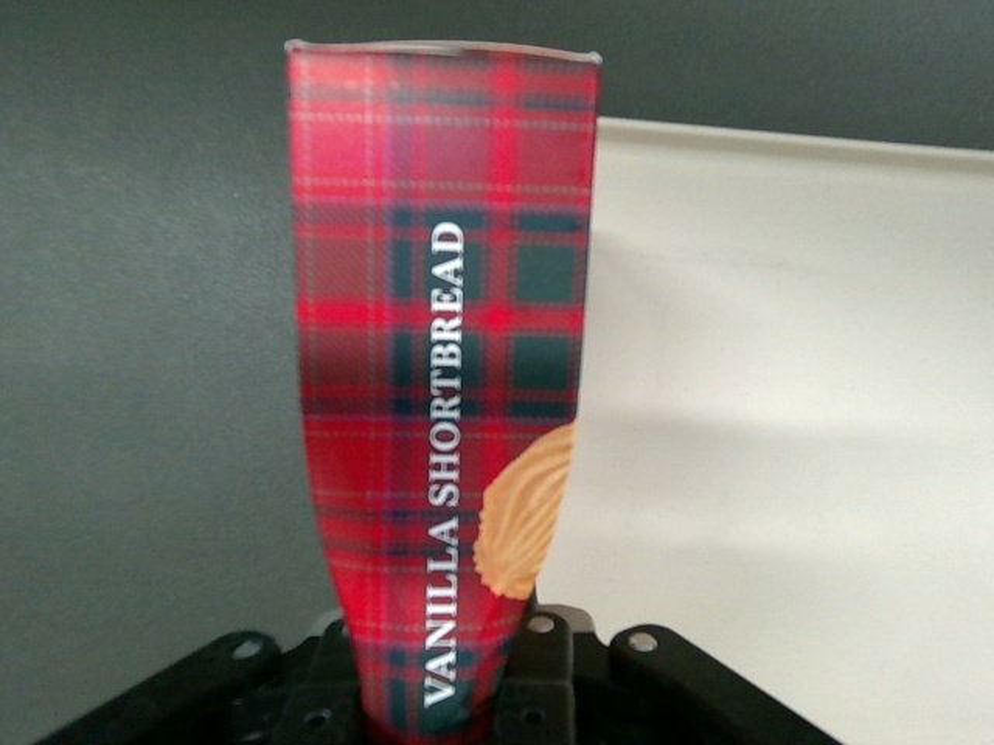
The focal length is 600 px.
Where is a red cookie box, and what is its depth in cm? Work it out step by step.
Position in the image: (444, 390)
Edges: (302, 392), (576, 394)
Size in the image = sqrt((576 - 302)^2 + (394 - 392)^2) = 274 px
Actual size: about 4.0 cm
Depth = focal length * actual size / size in the image = 600 * 4.0 / 274 = 8.8 cm
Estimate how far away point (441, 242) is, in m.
0.085
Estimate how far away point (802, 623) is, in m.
0.249
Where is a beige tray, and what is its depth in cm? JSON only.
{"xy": [775, 433], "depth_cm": 24.3}
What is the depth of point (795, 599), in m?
0.248
